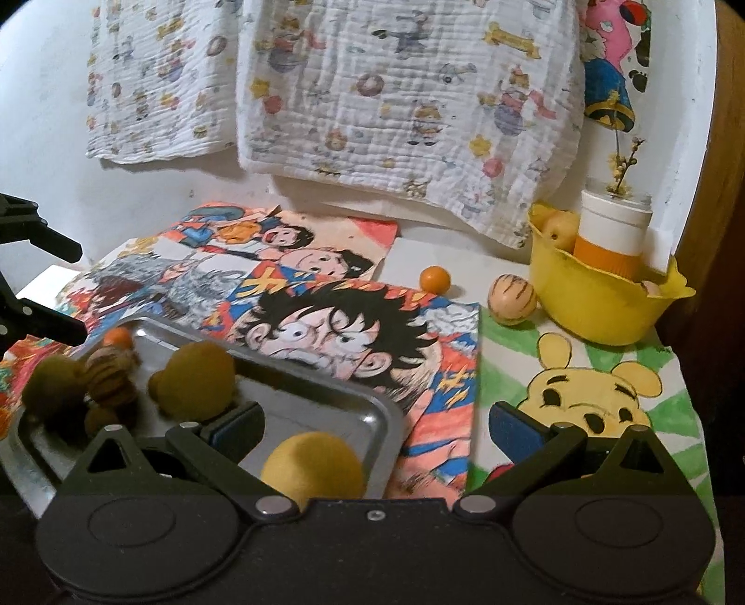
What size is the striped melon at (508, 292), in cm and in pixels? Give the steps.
True span ≈ 5.2 cm
Edges: (501, 275), (520, 322)
Span in pixels = √((520 − 501)² + (322 − 275)²) = 51 px
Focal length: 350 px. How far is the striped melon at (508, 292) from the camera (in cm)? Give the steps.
Depth = focal length × true span / span in pixels = 350 × 5.2 / 51 = 35.7 cm
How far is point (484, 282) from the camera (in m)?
0.427
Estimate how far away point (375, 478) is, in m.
0.194
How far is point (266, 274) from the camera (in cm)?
39.8
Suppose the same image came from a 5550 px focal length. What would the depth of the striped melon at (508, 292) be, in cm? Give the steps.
Depth = focal length × true span / span in pixels = 5550 × 5.2 / 51 = 565.9 cm
